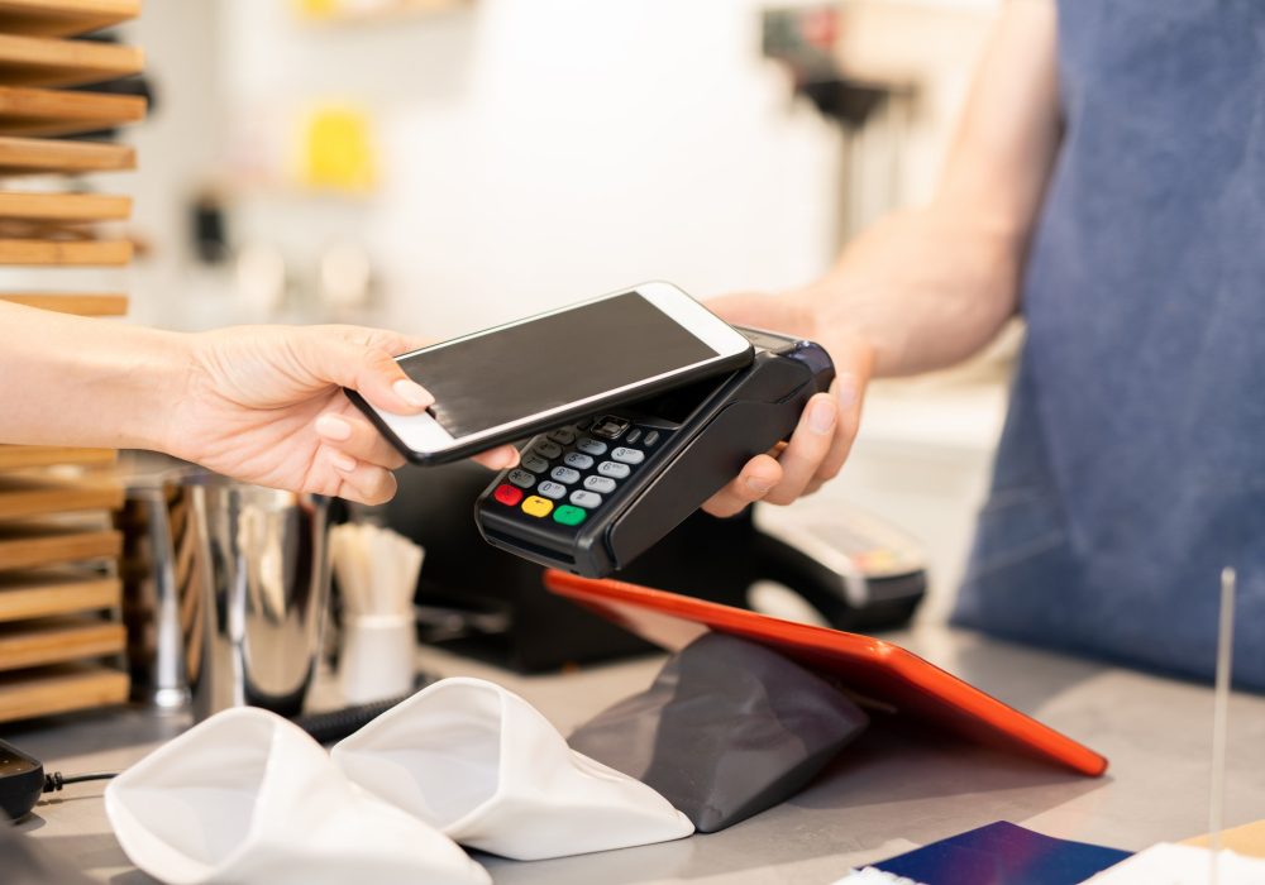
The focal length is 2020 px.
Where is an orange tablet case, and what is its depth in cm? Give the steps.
Pixel: (836, 661)
Edges: (548, 574), (1106, 760)
Span in pixels = sqrt((1106 - 548)^2 + (760 - 574)^2) = 588 px
Physical span: about 22.9 cm
Depth = focal length * physical span / span in pixels = 2020 * 22.9 / 588 = 78.7 cm
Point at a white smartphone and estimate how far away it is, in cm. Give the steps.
Pixel: (555, 369)
Edges: (377, 422), (726, 324)
Span in pixels = sqrt((726 - 377)^2 + (422 - 324)^2) = 362 px
Physical span: about 13.5 cm
Depth = focal length * physical span / span in pixels = 2020 * 13.5 / 362 = 75.3 cm
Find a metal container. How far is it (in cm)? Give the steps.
Pixel: (252, 593)
Edges: (252, 487), (252, 704)
Span in pixels = 704 - 487 = 217 px
Physical span: about 9.2 cm
Depth = focal length * physical span / span in pixels = 2020 * 9.2 / 217 = 85.6 cm
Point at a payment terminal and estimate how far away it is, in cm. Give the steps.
Pixel: (648, 463)
Edges: (491, 544), (830, 362)
Span in pixels = sqrt((830 - 491)^2 + (544 - 362)^2) = 385 px
Physical span: about 14.5 cm
Depth = focal length * physical span / span in pixels = 2020 * 14.5 / 385 = 76.1 cm
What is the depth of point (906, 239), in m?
1.098
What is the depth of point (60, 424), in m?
0.784
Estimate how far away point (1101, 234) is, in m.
1.031
